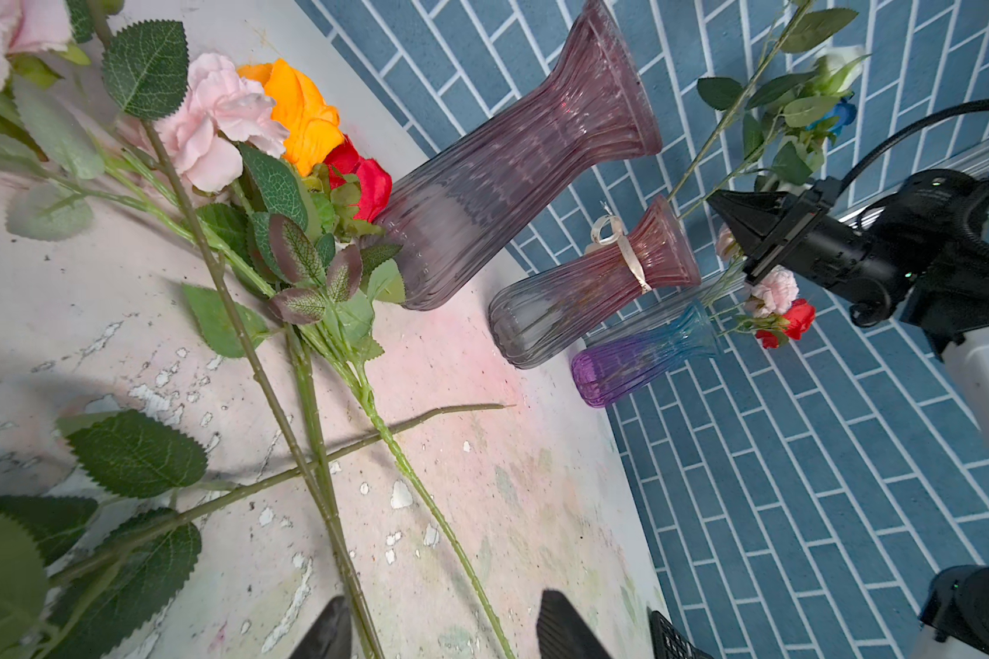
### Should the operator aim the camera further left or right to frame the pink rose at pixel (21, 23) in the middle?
Left

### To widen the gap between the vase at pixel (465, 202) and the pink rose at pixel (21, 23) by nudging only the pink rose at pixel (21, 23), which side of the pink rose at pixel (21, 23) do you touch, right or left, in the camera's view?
Right

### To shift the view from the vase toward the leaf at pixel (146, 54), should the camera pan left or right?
Left

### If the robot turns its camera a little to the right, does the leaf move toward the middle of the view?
No

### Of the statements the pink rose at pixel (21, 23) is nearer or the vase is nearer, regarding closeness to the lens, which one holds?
The pink rose is nearer

